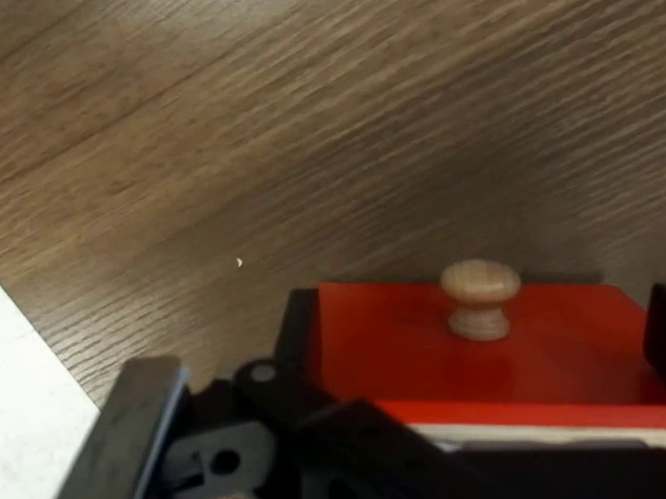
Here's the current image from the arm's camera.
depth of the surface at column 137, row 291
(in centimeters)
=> 24.6 centimeters
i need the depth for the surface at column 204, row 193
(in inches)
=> 9.0 inches
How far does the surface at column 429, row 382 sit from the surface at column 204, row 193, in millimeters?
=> 117 millimeters
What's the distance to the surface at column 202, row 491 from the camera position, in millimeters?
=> 115 millimeters
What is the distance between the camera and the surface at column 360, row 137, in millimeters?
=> 214 millimeters
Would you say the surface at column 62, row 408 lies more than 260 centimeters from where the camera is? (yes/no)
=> no
